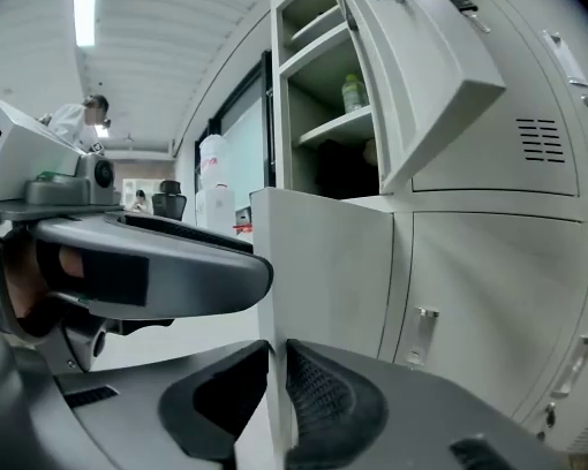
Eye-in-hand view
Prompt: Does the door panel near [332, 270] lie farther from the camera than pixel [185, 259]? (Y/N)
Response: Y

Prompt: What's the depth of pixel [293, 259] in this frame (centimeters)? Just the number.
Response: 11.9

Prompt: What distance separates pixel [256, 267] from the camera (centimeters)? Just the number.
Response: 8.3

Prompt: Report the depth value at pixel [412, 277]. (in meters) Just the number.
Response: 0.249

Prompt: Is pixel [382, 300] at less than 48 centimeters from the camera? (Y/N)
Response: Y

